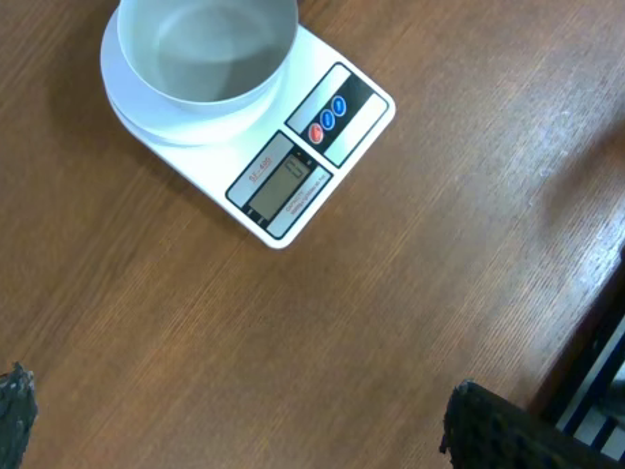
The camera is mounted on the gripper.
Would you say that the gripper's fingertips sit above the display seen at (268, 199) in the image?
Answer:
No
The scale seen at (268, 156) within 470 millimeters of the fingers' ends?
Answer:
Yes
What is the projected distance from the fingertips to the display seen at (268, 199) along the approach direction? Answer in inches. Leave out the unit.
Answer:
10
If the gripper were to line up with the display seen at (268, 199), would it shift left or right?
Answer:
right
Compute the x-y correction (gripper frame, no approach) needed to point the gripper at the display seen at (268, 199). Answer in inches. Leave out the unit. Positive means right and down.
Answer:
1, 2
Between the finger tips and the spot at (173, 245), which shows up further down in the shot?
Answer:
The finger tips
